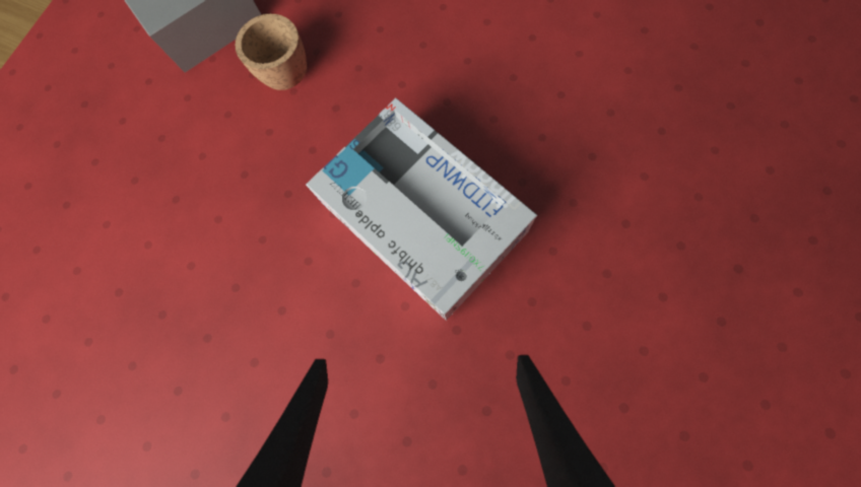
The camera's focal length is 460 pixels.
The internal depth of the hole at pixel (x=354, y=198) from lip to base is 0.3 centimeters.
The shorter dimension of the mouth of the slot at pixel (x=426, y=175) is 4.3 centimeters.
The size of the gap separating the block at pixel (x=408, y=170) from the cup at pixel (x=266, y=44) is 9.4 centimeters.
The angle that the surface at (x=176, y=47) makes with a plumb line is 0 deg.
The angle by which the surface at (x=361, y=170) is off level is 0 deg.
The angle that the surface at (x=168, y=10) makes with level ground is 0 deg.
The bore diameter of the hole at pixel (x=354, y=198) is 1.8 centimeters.
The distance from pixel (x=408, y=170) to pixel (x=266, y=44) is 18.4 centimeters.
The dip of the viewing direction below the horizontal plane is 75 deg.
